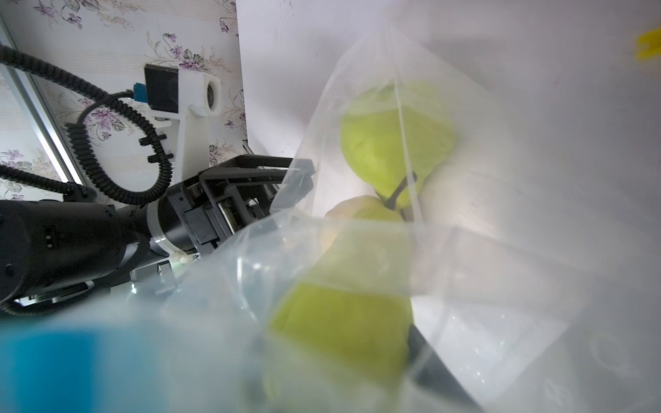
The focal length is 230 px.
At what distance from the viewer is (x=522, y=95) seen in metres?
0.117

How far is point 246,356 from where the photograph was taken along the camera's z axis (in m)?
0.077

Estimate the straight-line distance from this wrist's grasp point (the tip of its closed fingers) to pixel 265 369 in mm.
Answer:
30

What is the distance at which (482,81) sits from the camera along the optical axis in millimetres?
130

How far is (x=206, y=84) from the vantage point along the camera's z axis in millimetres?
196

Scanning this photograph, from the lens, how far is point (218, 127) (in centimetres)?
65.9

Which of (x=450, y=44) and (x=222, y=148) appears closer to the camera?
(x=450, y=44)

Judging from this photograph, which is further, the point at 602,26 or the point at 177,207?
the point at 177,207

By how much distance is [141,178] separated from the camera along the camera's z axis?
61.2 centimetres

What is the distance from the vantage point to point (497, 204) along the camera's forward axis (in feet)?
0.447

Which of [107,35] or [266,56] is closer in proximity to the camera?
[266,56]

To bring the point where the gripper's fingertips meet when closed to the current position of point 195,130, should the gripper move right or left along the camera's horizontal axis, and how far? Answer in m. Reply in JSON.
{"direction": "left", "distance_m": 0.120}

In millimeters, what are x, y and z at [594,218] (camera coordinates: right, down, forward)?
(119, 6, 105)

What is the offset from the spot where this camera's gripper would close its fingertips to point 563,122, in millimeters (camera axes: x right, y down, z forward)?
(107, -86, 12)

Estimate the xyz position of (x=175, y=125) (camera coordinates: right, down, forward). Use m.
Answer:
(-0.129, -0.062, 0.191)

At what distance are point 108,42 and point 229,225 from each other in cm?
57.9

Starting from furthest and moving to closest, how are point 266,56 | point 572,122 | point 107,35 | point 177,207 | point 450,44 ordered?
point 107,35 → point 266,56 → point 177,207 → point 450,44 → point 572,122

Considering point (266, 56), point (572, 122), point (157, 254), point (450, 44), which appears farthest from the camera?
point (266, 56)

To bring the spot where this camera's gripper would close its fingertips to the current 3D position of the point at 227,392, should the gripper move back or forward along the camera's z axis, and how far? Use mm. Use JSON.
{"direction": "back", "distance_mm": 34}

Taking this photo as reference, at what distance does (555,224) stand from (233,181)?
0.678 feet

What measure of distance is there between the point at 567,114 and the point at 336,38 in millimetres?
198

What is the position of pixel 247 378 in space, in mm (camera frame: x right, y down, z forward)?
(-25, 49, 69)

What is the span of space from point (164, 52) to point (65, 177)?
1.095 ft

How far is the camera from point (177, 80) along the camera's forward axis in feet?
0.600

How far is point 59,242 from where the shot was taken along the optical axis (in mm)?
164
